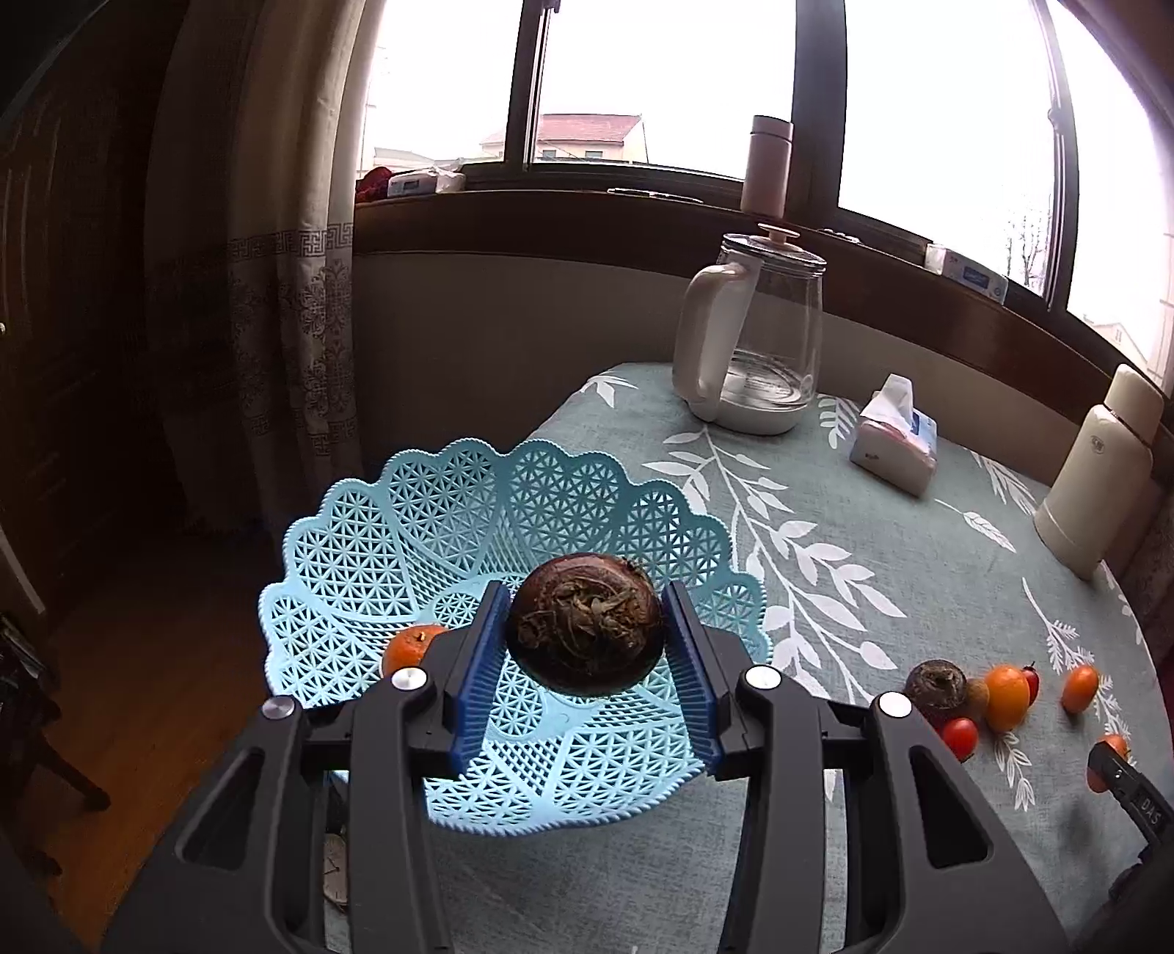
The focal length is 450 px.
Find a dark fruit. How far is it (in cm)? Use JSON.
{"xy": [585, 630], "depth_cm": 10.2}
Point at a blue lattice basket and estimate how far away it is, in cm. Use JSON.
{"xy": [405, 548], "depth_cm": 23.1}
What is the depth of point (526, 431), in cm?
82.3
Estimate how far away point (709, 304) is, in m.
0.351
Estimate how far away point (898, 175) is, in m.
0.504
